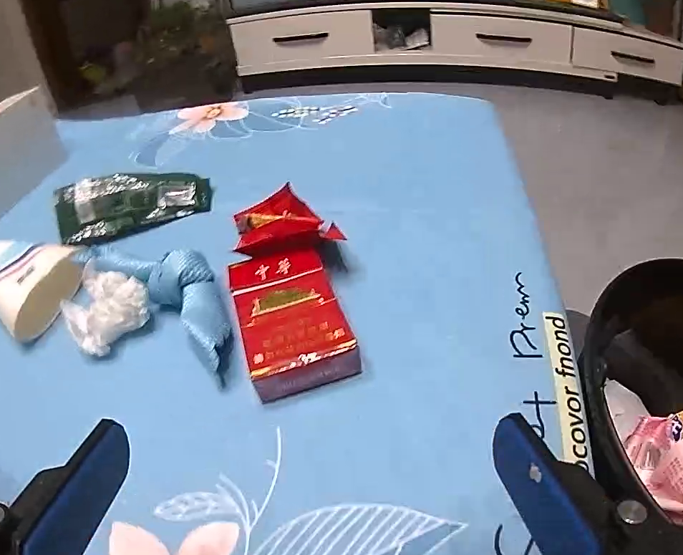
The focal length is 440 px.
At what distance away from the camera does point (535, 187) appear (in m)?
1.091

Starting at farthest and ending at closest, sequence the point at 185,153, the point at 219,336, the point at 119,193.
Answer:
the point at 185,153 > the point at 119,193 > the point at 219,336

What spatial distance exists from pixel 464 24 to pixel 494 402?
68.09 inches

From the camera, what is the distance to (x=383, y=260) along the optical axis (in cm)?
29.0

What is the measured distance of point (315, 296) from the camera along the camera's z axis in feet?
0.789

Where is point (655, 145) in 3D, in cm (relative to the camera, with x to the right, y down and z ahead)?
(115.9, -49.5, 126.9)

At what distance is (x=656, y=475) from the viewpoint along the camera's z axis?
197mm

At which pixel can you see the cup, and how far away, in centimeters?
[31,289], 25.3 centimeters

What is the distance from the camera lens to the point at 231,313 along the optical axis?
0.872 ft

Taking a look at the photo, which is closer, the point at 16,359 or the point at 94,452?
the point at 94,452

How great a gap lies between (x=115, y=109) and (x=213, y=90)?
2.840 feet

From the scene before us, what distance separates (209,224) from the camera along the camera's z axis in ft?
1.120

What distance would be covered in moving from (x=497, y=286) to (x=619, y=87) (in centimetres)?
201.0

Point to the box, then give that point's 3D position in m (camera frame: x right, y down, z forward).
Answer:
(293,325), at (-0.025, 0.025, 0.227)

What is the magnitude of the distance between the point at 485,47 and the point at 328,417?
177.6 centimetres

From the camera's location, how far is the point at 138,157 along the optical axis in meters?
0.466

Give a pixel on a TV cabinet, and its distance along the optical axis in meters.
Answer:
(457, 39), 1.547 meters

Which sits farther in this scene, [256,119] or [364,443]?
[256,119]

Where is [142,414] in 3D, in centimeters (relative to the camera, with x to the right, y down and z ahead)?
(-10.9, 7.5, 21.7)

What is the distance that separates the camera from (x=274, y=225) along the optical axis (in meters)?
0.266
